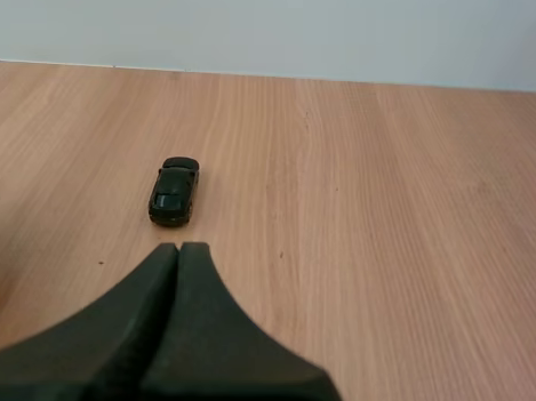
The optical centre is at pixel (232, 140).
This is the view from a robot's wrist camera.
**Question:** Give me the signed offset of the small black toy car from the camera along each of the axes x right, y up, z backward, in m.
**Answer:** (-0.041, -0.042, -0.291)

